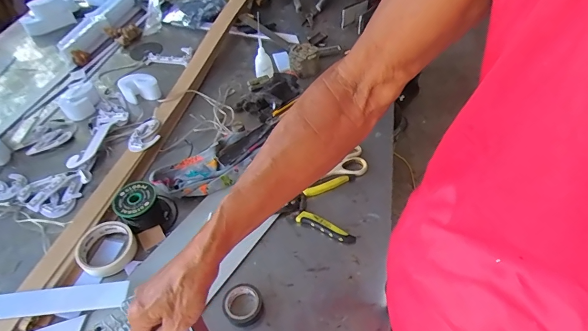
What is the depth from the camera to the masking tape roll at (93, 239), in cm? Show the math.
Opposite edges: (75, 249), (137, 249)
Physical size across the line of sight ≈ 10.2 cm
Size in pixels = 137 - 75 = 62 px
Focal length ≈ 380 px
Distance = focal length * physical size / size in pixels = 380 * 10.2 / 62 = 62.5 cm
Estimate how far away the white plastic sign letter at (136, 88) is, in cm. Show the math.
Opposite edges: (118, 87), (159, 87)
Physical size across the line of sight ≈ 9.9 cm
Size in pixels = 159 - 118 = 41 px
Distance = focal length * physical size / size in pixels = 380 * 9.9 / 41 = 91.8 cm
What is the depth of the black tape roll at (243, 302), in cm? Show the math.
Opposite edges: (242, 283), (242, 327)
Physical size across the line of sight ≈ 6.3 cm
Size in pixels = 327 - 283 = 44 px
Distance = focal length * physical size / size in pixels = 380 * 6.3 / 44 = 54.4 cm
